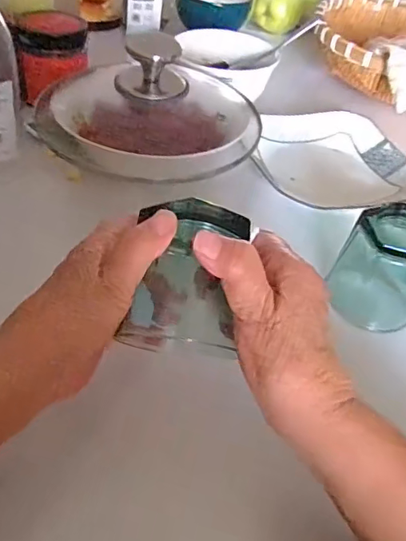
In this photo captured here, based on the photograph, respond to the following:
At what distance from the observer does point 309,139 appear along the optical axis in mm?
598

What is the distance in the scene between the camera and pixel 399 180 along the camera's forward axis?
55.1 centimetres

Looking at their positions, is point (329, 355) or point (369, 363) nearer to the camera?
point (329, 355)

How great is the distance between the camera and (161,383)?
351 mm

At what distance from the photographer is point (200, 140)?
522 millimetres

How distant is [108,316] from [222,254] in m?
0.067

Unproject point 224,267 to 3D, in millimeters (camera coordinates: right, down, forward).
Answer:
(11, -1, 253)

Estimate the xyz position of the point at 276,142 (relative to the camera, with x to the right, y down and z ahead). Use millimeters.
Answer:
(84, -150, 588)

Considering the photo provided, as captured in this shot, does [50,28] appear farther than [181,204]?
Yes

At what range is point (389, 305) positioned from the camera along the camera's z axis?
1.347 feet

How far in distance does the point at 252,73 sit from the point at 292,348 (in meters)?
0.471

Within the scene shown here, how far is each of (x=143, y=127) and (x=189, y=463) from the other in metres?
0.340

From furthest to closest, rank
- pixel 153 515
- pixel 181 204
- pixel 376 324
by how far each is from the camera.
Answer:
pixel 376 324 → pixel 153 515 → pixel 181 204

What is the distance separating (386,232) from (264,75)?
327 mm

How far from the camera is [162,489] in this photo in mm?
336

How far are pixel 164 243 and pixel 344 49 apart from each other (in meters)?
0.522

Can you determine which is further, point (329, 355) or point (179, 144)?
point (179, 144)

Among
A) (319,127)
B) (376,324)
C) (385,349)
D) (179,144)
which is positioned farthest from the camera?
(385,349)

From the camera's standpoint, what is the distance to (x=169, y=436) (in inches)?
13.63

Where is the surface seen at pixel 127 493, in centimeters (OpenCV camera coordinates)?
(-5.2, 15.4, 32.9)

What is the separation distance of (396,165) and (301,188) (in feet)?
0.358

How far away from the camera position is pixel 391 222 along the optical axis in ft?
1.299

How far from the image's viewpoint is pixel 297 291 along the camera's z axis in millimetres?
253
